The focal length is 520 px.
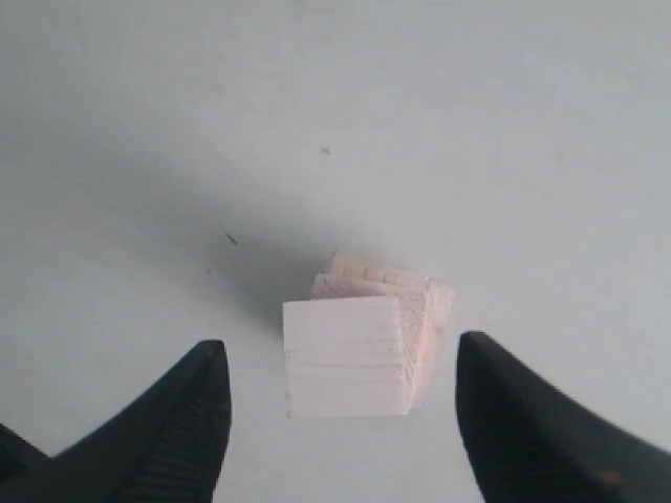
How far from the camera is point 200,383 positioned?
98 millimetres

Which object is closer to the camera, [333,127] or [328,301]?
[328,301]

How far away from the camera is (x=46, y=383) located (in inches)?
16.89

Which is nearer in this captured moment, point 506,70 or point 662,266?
point 662,266

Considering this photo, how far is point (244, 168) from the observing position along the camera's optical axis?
1.427ft

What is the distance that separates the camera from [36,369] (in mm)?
432

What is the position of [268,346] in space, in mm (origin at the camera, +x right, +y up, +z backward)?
(-51, -91, -408)

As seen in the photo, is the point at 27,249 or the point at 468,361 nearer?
the point at 468,361

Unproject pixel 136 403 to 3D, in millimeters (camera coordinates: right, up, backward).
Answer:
(-33, -29, -88)

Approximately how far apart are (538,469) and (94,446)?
6.5 cm

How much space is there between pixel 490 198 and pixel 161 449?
35.8cm

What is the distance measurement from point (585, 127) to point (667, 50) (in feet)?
0.28

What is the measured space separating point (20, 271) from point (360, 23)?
1.181 ft

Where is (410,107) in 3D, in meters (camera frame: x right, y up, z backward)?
(0.062, 0.101, -0.421)

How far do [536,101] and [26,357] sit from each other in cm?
46.5

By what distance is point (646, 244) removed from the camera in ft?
1.25

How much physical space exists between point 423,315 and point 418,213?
20.4 cm

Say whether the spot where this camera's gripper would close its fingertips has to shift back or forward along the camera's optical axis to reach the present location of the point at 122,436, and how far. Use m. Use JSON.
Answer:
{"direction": "back", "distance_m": 0.041}

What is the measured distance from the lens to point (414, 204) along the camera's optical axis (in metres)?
0.41

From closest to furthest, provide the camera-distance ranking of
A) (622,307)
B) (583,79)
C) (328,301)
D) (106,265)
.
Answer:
(328,301)
(622,307)
(583,79)
(106,265)

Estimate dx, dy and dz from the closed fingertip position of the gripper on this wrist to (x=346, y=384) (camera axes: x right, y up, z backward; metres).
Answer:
(0.003, -0.018, -0.054)

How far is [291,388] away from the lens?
176 millimetres

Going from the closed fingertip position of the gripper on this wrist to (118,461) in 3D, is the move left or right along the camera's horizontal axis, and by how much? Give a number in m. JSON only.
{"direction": "left", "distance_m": 0.031}

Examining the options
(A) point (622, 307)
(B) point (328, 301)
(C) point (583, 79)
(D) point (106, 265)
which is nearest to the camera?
(B) point (328, 301)

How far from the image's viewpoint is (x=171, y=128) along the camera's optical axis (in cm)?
45.1

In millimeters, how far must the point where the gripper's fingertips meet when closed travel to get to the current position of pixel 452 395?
289

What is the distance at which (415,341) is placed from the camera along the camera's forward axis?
210 millimetres
